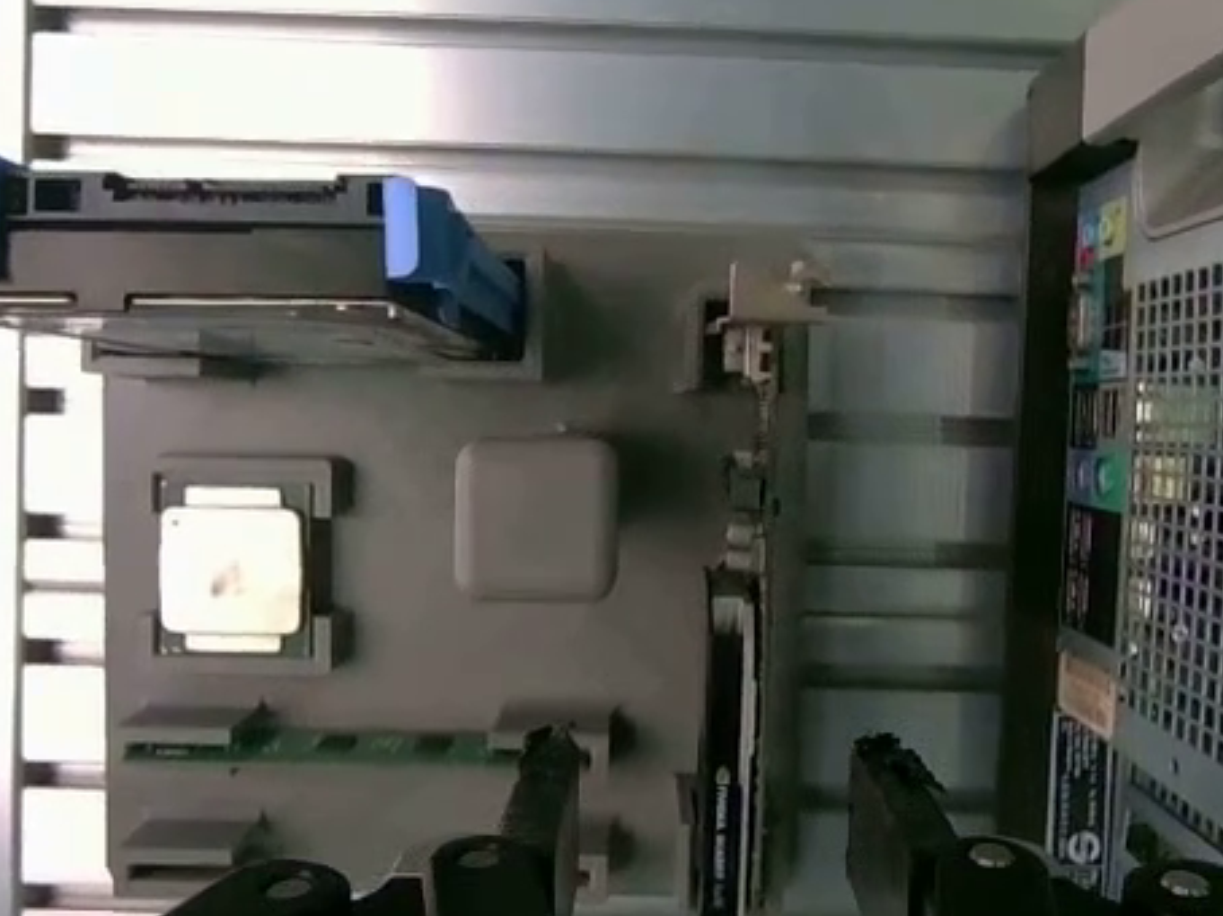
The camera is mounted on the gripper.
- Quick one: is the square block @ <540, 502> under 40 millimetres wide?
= yes
